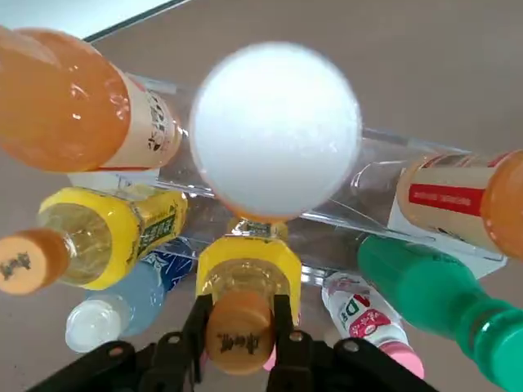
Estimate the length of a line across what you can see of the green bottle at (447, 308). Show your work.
Actual span ≈ 5.2 cm
Endpoints: (431, 331), (472, 274)
Span in the image = √((472 - 431)² + (331 - 274)²) = 70 px
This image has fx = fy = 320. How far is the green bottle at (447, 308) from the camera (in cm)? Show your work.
Distance = focal length × actual span / span in the image = 320 × 5.2 / 70 = 23.8 cm
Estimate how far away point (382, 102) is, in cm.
44.5
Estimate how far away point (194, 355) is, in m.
0.12
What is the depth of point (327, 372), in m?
0.10
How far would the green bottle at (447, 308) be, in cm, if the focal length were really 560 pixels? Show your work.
Distance = focal length × actual span / span in the image = 560 × 5.2 / 70 = 41.6 cm
